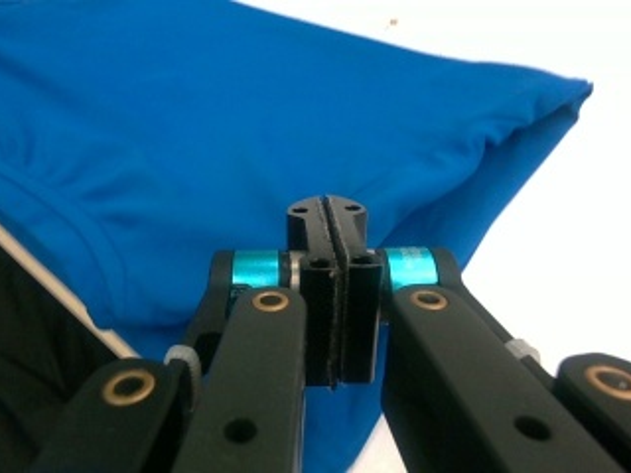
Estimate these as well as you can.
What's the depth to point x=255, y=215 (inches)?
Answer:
Depth: 7.2 in.
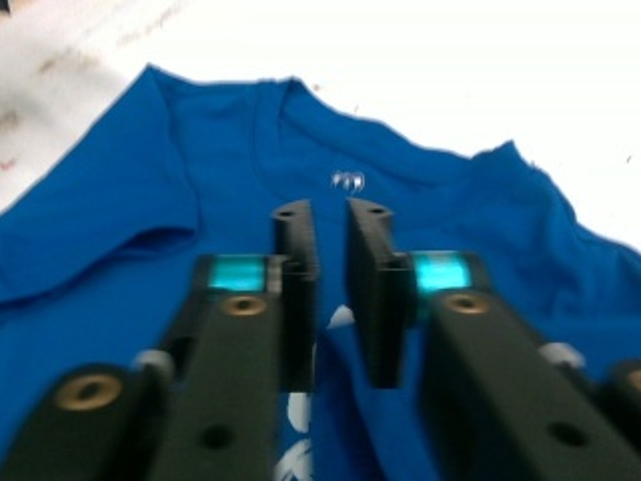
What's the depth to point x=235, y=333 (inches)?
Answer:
Depth: 2.5 in.
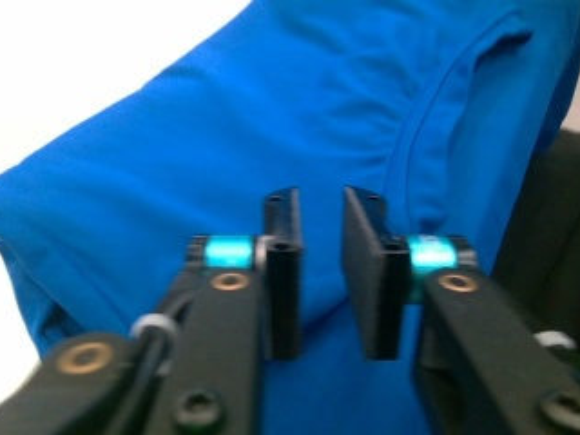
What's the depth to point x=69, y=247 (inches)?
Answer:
Depth: 5.3 in.
